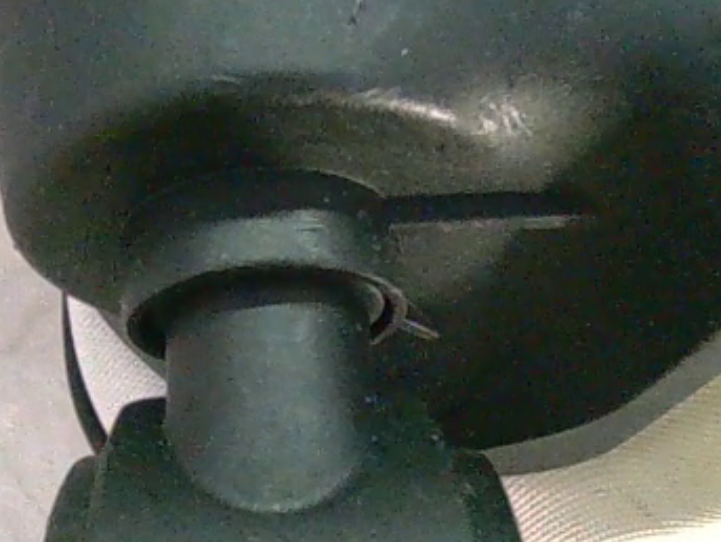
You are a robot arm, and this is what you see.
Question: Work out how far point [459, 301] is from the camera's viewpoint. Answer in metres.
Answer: ~0.083 meters

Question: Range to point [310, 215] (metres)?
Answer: ~0.068 meters

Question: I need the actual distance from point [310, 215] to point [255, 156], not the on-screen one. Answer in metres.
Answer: ~0.006 meters

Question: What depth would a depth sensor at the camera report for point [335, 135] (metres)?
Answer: ~0.066 meters

